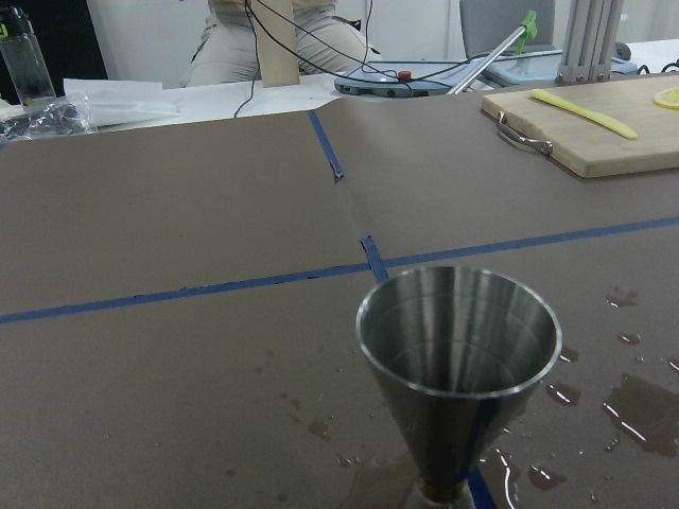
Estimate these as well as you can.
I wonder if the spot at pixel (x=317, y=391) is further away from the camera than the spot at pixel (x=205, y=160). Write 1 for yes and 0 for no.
0
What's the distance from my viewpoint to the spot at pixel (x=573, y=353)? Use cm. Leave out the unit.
26.5
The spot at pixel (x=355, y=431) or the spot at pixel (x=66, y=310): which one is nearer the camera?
spot at pixel (x=355, y=431)
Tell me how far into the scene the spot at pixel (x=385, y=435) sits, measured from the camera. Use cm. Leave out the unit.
22.9
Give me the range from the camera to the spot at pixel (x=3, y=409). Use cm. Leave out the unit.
25.6
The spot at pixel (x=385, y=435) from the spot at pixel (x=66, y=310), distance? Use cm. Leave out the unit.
23.0
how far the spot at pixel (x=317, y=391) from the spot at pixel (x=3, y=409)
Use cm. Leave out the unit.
16.4
